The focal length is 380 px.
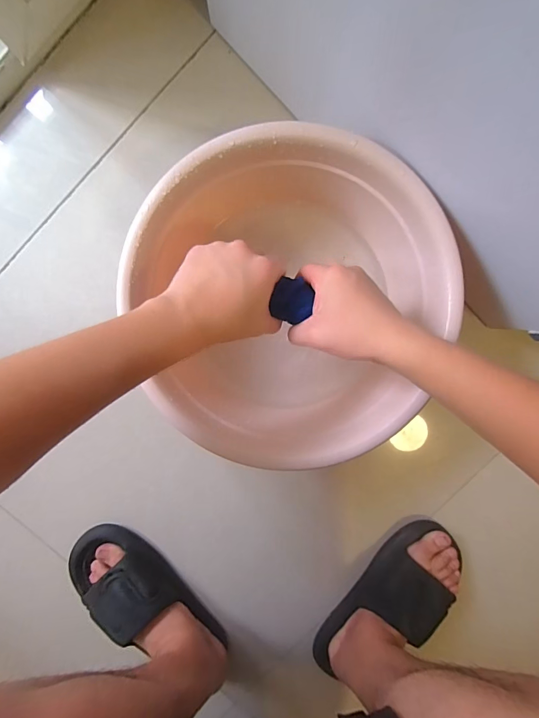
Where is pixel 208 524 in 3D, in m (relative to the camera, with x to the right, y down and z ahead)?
(-0.092, 0.250, 0.570)

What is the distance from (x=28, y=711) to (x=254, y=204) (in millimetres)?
488

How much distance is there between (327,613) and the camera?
0.573m

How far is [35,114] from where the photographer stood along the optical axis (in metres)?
2.037

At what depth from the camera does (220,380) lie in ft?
1.725

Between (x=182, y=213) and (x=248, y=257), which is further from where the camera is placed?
(x=182, y=213)

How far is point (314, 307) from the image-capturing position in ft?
1.184

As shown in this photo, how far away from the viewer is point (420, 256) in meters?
0.420

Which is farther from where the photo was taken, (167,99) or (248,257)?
(167,99)

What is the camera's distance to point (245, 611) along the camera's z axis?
58.3cm

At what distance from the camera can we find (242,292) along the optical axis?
325 mm

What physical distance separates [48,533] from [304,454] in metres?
0.431

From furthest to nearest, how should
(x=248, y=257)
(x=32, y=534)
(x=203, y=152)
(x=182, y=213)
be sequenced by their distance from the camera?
(x=32, y=534), (x=182, y=213), (x=203, y=152), (x=248, y=257)

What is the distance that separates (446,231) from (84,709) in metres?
0.481

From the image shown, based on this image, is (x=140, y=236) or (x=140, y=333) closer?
(x=140, y=333)

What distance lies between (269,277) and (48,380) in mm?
190

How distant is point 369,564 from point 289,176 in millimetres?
555

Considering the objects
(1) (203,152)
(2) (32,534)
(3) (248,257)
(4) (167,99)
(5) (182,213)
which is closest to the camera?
(3) (248,257)

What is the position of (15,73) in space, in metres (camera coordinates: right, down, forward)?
(-0.316, -0.355, 0.470)

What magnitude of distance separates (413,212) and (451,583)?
1.640ft

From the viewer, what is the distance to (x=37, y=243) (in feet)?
1.677

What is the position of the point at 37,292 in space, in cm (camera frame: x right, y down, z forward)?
(-32.1, -9.2, 52.5)

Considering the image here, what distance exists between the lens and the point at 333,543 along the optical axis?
571 millimetres
